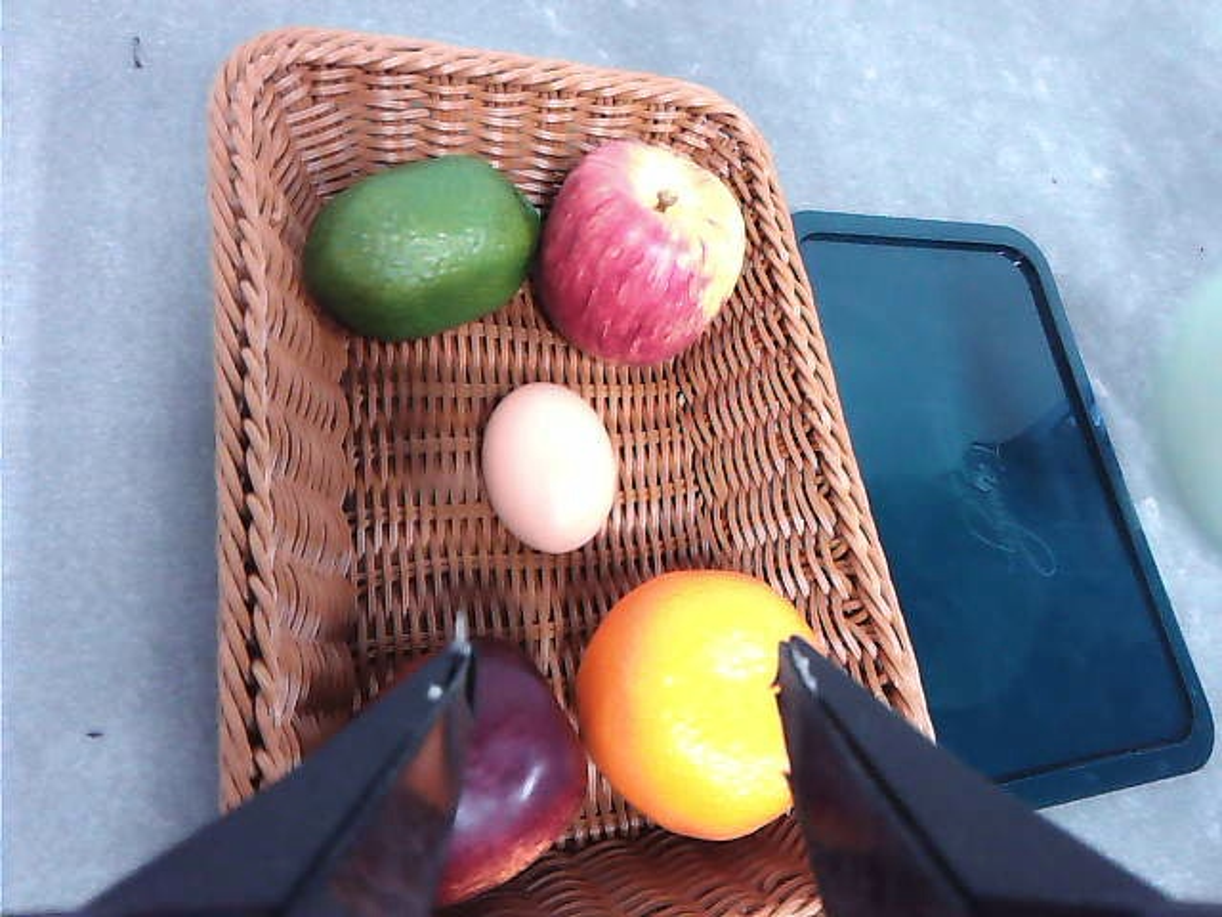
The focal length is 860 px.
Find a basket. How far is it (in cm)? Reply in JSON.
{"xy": [277, 480], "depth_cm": 23.5}
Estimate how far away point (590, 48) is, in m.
0.420
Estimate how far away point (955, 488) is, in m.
0.389
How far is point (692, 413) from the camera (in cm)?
34.4
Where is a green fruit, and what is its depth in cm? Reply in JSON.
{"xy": [422, 247], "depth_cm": 27.4}
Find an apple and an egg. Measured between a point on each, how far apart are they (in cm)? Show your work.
Apple: pixel (640, 251), depth ≈ 28.3 cm
Egg: pixel (548, 469), depth ≈ 27.6 cm
Offset in the image plane ≈ 7.7 cm
Depth offset = 28.3 − 27.6 = 0.7 cm
Total distance = √(offset in the image plane² + depth offset²) = √(7.7² + 0.7²) = 7.7 cm
